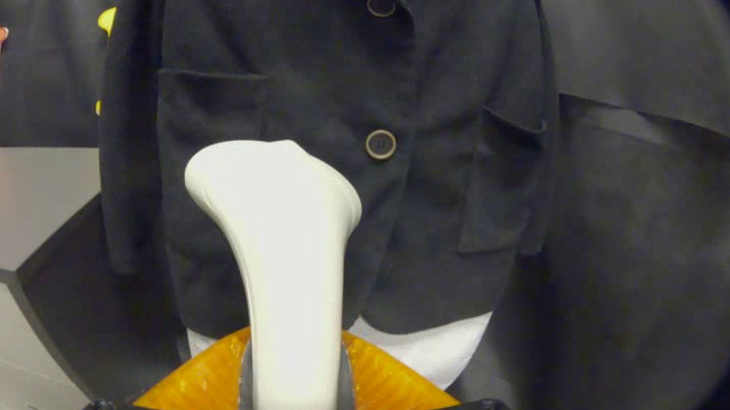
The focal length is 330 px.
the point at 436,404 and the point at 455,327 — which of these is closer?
the point at 436,404

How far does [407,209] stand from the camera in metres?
0.254

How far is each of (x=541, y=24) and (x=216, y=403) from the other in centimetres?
42.7

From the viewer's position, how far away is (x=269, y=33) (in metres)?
0.188

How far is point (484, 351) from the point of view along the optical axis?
0.694 meters

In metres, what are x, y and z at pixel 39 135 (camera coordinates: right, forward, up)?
(-0.762, 0.471, 0.196)

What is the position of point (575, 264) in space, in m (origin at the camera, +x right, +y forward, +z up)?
(0.385, 0.489, -0.120)

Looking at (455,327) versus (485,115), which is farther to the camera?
(455,327)

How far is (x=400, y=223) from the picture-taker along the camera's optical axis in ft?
0.840

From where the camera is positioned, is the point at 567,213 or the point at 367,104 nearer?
the point at 367,104

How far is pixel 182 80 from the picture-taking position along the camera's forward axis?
0.186 metres

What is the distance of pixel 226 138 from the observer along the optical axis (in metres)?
0.202

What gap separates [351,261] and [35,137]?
0.833 meters

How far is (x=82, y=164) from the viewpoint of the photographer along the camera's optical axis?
0.891 feet

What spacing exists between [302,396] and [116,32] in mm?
290

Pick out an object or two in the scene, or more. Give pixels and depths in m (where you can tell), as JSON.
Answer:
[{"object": "hanging jacket", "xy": [294, 83], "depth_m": 0.203}, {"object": "garment steamer", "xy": [284, 276]}]

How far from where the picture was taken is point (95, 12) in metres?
0.406

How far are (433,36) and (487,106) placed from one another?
78 mm
